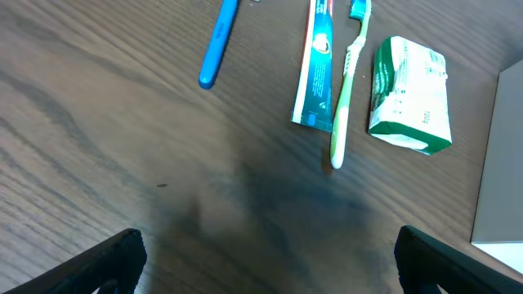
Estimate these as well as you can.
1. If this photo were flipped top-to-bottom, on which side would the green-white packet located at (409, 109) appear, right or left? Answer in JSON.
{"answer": "right"}
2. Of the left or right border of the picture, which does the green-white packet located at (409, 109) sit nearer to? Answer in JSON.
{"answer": "right"}
